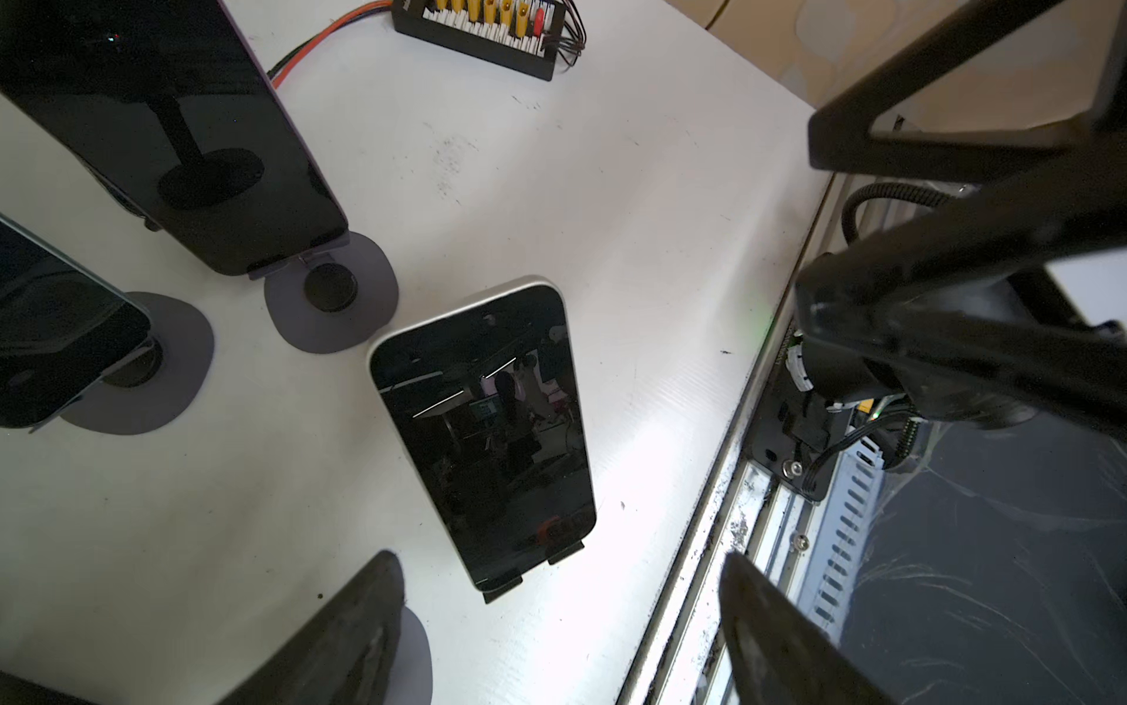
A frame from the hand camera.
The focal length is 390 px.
Wider than 4 cm? I mean the phone. (yes/no)
yes
